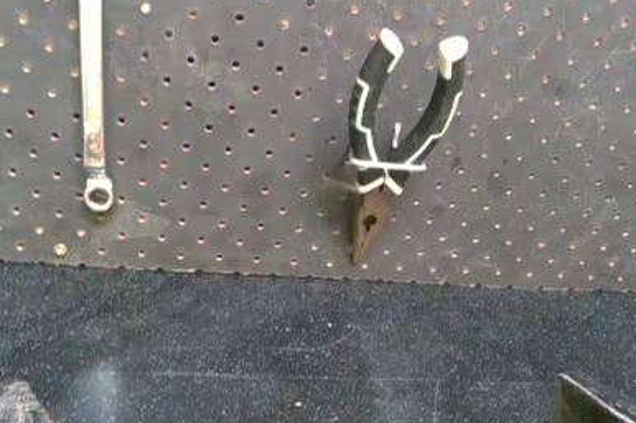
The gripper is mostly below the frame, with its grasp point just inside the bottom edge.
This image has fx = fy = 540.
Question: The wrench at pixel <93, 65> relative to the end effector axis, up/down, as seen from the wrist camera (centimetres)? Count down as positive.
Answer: -1.6

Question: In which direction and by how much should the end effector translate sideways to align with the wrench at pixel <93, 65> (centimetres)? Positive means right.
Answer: -11.8

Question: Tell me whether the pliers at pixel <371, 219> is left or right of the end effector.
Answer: right

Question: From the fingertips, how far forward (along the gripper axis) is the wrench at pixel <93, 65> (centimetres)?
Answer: 22.5

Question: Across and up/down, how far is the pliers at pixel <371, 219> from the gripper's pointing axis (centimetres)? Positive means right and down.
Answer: (4.6, 9.0)

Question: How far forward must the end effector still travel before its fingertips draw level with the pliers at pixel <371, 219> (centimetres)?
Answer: 25.2

